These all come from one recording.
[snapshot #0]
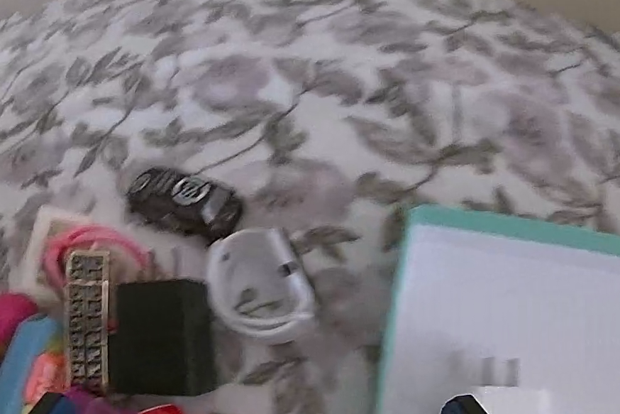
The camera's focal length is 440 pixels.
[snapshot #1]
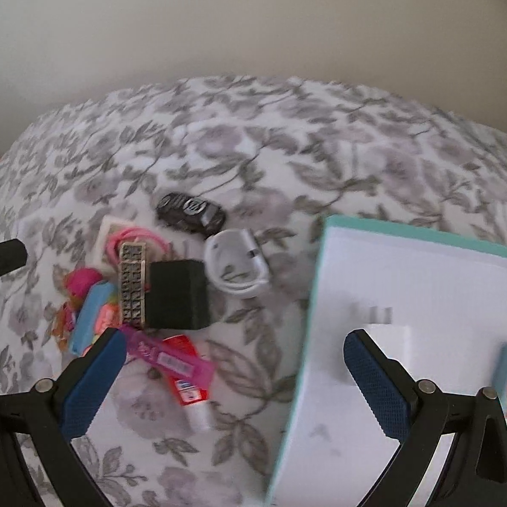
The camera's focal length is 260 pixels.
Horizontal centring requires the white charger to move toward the left.
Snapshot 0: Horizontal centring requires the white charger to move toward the left.
